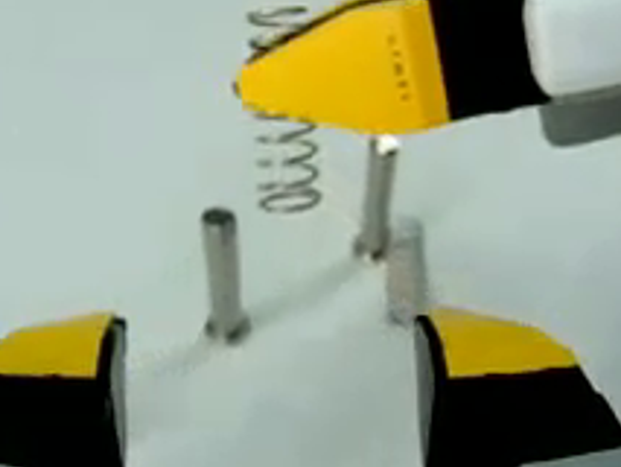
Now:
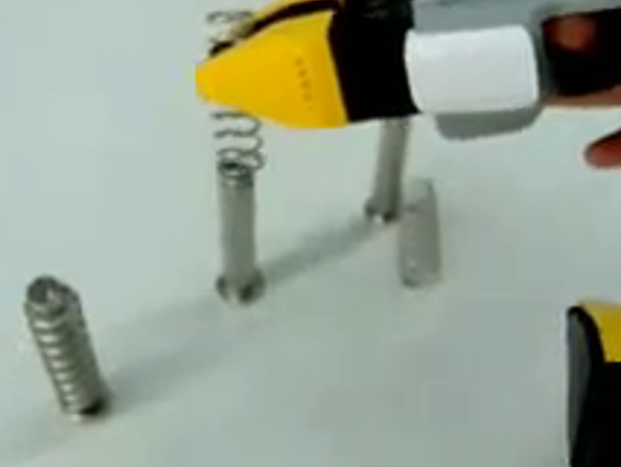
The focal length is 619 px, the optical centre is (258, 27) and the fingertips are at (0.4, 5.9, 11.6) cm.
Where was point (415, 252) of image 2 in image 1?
[403, 289]
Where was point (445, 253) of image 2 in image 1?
[432, 290]
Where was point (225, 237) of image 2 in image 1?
[212, 283]
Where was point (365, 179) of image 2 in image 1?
[354, 219]
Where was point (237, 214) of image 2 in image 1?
[222, 260]
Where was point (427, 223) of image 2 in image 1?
[415, 260]
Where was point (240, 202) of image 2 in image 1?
[224, 249]
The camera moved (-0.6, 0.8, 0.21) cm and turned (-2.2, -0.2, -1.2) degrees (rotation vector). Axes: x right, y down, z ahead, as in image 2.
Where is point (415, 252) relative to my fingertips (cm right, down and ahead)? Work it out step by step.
In image 1: (403, 289)
Lens distortion: large, but it has little effect on this depth
Without the rotation = (403, 289) rotated by (2.2, 0.2, 1.2) degrees = (398, 265)
Parallax in x = 398 − 415 = -17 px
Pixels from centre = 398 − 258 = 140 px
Depth = (focal length × move right − pixels from centre × move ahead) ÷ parallax = (619 × (-0.6) − 140 × 0.21) ÷ (-17) = (-371.4 − 29.4) ÷ (-17) = -400.8 ÷ (-17) = 23.6 cm
Right of the camera ≈ 6.4 cm
Down from the camera ≈ 9.2 cm
From the fingertips = (right, down, depth) − fingertips = (6.4, 9.2, 23.6) − (0.4, 5.9, 11.6) = (6.0, 3.3, 12.0) cm
If I closed now, would that point be between the fingertips? no
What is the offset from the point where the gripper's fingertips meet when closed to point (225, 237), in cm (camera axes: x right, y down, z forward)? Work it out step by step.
In image 1: (212, 283)
Lens distortion: too large to triangulate
Depth by eye ≈ 20.3 cm
Right of the camera ≈ -1.1 cm
Down from the camera ≈ 7.2 cm
From the fingertips = (right, down, depth) − fingertips = (-1.1, 7.2, 20.3) − (0.4, 5.9, 11.6) = (-1.5, 1.3, 8.7) cm
If I closed now, would that point be between the fingertips? no
